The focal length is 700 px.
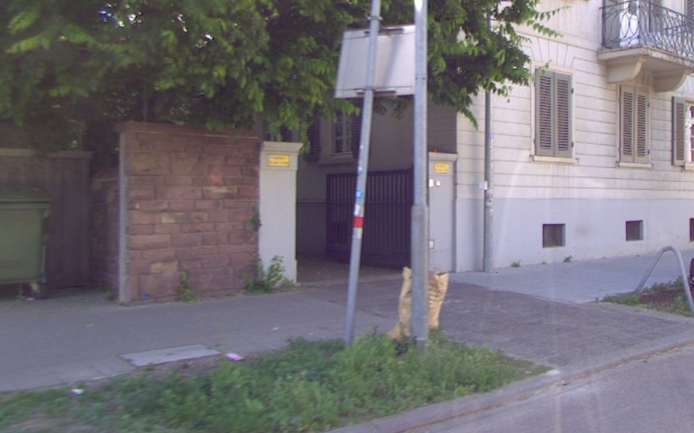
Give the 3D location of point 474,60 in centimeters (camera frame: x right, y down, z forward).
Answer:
(185, -217, 986)

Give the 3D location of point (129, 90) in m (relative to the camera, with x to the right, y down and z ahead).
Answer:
(-2.89, -1.64, 9.82)

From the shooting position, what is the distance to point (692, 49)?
16.9 m

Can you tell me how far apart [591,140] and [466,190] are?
4.00 metres

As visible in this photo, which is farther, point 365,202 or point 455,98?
point 455,98

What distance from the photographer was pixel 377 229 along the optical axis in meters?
13.8

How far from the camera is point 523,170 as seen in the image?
1311 cm

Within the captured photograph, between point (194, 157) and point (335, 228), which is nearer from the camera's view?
point (194, 157)

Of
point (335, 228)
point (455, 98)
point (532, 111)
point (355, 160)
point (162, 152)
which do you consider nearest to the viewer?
point (162, 152)

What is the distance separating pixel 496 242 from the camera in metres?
12.7

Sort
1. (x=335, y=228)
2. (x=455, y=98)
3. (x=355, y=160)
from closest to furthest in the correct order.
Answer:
(x=455, y=98), (x=355, y=160), (x=335, y=228)

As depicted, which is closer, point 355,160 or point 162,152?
point 162,152

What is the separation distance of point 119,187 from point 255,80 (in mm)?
2185

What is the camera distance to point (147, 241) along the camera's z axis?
8973 millimetres

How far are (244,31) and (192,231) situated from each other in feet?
9.19

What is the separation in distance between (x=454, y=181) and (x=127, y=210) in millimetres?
5562

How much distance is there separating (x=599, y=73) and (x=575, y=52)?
2.98 ft

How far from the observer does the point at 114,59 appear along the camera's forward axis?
757 cm

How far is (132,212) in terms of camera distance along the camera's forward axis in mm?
8887

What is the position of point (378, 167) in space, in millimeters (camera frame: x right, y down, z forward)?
(661, -954, 13910)

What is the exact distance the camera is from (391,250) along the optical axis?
13.5m

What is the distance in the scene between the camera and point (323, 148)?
15597 mm

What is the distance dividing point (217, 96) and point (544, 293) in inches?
206
